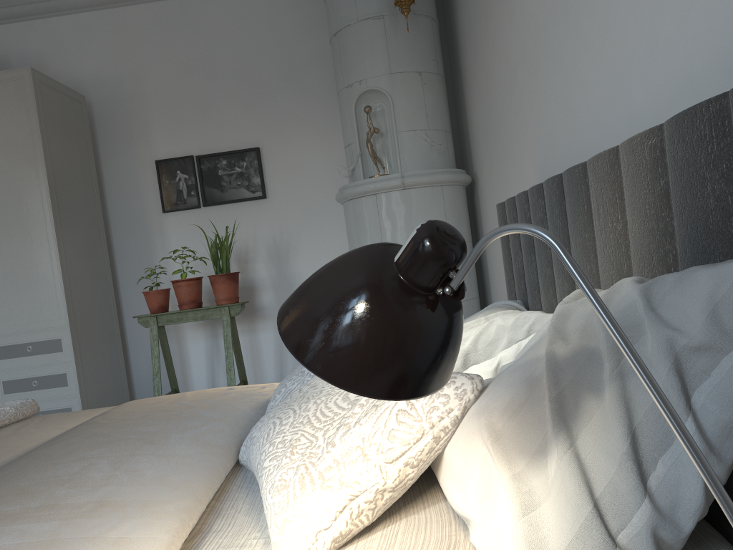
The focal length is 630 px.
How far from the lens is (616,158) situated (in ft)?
3.46

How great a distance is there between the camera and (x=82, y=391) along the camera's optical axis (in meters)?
3.49

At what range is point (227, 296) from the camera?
11.9 feet

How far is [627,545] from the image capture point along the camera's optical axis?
0.64 meters

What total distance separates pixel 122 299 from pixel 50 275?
2.51 ft

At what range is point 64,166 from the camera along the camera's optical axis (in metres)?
3.61

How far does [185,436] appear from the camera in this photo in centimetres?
131

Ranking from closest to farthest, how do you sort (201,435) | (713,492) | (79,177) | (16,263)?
(713,492)
(201,435)
(16,263)
(79,177)

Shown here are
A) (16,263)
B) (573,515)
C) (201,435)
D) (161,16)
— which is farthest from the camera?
(161,16)

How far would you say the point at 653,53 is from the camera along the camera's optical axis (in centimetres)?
123

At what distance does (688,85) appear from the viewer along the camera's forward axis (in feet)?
3.65

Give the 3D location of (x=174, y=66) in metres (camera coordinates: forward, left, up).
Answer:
(4.10, 1.24, 1.42)

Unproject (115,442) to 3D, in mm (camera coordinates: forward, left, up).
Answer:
(1278, 505, -315)

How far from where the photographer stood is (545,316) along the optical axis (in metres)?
1.23

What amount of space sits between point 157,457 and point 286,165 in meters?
3.13

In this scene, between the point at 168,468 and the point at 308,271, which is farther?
the point at 308,271

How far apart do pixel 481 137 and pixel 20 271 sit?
256 cm

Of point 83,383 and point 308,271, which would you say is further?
point 308,271

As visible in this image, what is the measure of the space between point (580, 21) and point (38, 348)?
3.14 m

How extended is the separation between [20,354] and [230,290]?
117 centimetres

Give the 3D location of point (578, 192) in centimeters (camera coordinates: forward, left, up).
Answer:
(127, -42, 19)

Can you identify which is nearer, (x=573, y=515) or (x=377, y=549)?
(x=573, y=515)

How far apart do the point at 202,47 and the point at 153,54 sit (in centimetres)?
32
